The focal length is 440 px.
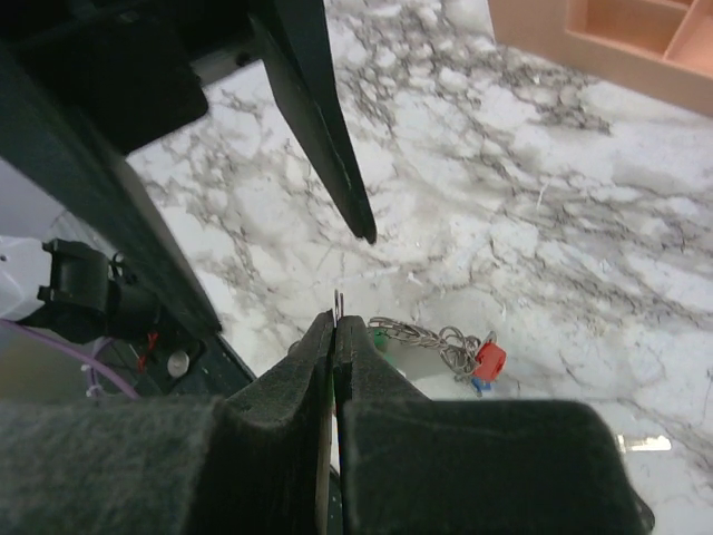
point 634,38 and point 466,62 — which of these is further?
point 466,62

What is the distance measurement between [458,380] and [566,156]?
215mm

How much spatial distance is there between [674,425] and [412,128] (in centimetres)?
33.8

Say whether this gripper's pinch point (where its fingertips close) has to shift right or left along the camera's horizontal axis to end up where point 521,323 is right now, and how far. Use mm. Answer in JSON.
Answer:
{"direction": "right", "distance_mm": 140}

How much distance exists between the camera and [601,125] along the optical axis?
37.6cm

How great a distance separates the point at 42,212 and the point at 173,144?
0.24 metres

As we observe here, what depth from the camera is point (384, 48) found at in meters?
0.50

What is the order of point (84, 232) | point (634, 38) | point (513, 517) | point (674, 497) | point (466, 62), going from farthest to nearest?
1. point (84, 232)
2. point (466, 62)
3. point (634, 38)
4. point (674, 497)
5. point (513, 517)

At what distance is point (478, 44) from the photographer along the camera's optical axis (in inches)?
17.79

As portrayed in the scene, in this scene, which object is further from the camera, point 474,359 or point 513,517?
point 474,359

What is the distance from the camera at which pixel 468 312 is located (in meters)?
0.38

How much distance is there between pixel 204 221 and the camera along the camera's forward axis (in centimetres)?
54.1

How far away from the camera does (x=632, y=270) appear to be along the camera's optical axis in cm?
33.4

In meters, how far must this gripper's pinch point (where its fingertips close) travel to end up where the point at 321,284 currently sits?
0.30

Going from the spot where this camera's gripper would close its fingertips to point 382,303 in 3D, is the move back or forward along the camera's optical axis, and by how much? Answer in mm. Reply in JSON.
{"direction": "forward", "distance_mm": 262}

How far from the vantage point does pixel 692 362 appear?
11.88 inches

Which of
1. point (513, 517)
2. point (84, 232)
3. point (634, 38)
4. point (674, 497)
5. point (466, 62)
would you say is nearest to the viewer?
point (513, 517)

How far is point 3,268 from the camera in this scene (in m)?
0.36

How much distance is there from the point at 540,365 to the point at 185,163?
1.642 feet

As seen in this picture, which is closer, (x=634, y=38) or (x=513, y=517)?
(x=513, y=517)

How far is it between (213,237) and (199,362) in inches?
5.82

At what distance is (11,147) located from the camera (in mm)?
98

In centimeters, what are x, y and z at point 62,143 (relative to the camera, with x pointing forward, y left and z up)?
(10.2, 6.9, 3.0)

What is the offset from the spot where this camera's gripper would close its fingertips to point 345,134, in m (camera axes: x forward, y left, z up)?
(-0.023, -0.003, 0.057)

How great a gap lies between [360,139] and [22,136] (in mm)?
403

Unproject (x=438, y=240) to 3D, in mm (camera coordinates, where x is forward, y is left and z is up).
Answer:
(406, -74, 27)

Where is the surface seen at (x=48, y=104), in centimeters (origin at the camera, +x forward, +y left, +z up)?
(9.9, 7.1, 3.8)
